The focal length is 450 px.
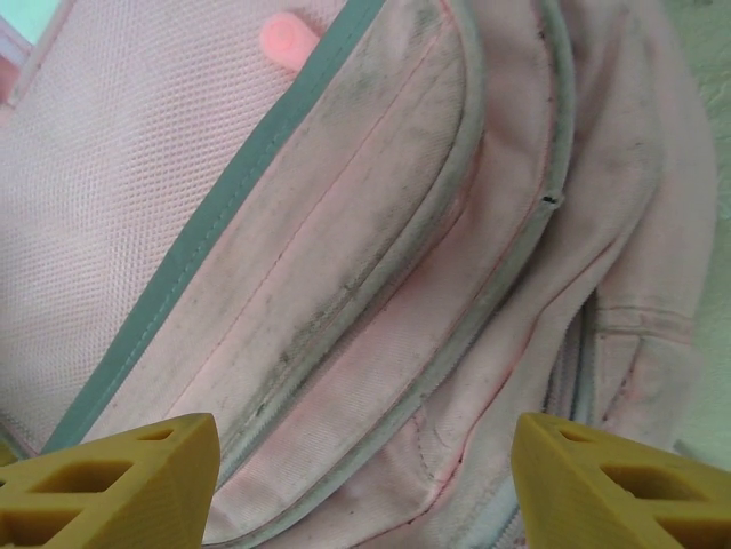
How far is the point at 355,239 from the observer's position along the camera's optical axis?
0.121m

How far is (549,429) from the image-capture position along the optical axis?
3.24 inches

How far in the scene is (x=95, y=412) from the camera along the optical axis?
15.5cm

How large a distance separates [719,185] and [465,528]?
0.141 metres

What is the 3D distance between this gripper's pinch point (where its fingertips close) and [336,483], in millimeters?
67

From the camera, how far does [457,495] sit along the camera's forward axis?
0.413 ft

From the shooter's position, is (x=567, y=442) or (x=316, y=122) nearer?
(x=567, y=442)

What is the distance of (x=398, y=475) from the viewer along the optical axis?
145mm

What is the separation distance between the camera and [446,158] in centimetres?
11.4

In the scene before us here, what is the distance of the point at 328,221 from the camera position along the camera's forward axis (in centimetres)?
12.6

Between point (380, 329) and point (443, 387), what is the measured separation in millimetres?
25

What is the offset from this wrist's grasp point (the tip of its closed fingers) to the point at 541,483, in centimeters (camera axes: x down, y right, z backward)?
(0.4, 3.2, 1.3)

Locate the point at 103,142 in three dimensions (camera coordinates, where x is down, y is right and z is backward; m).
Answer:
(-0.043, -0.086, -0.148)

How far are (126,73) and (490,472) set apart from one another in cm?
16.4

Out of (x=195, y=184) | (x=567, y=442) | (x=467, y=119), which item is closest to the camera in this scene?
(x=567, y=442)

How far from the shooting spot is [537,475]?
83 mm

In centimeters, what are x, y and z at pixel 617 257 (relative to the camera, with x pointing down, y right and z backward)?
(-0.4, 6.6, -11.7)

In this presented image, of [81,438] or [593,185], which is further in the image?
[81,438]

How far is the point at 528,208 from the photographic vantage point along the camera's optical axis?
12.2 cm

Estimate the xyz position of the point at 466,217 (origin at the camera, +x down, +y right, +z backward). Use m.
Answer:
(-0.015, 0.029, -0.127)

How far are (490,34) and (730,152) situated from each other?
0.325 ft

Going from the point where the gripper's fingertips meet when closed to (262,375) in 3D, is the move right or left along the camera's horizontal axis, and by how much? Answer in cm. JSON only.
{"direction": "left", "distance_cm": 3.1}

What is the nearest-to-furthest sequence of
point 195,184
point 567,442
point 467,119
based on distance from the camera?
point 567,442, point 467,119, point 195,184

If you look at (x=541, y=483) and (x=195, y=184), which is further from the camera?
(x=195, y=184)

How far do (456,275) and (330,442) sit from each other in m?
0.068

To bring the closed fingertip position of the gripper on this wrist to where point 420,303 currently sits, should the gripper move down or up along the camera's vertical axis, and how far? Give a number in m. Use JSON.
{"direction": "up", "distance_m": 0.024}
